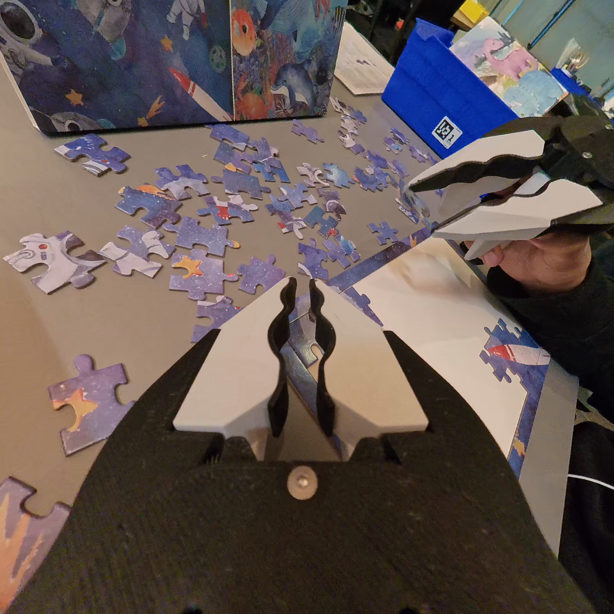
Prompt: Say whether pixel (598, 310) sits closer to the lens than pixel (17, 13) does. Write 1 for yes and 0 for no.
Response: 0

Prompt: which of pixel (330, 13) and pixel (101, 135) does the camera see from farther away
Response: pixel (330, 13)

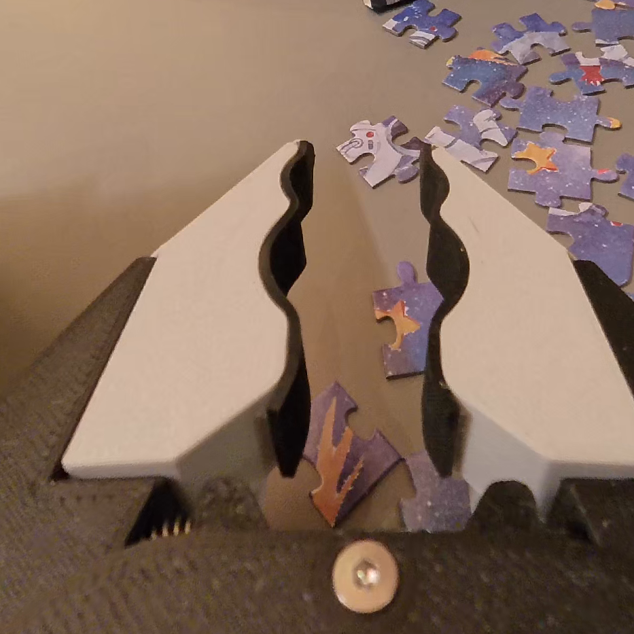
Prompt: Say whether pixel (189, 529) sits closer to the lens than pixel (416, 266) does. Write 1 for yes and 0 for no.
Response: 1

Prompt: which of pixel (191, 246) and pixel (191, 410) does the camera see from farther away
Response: pixel (191, 246)

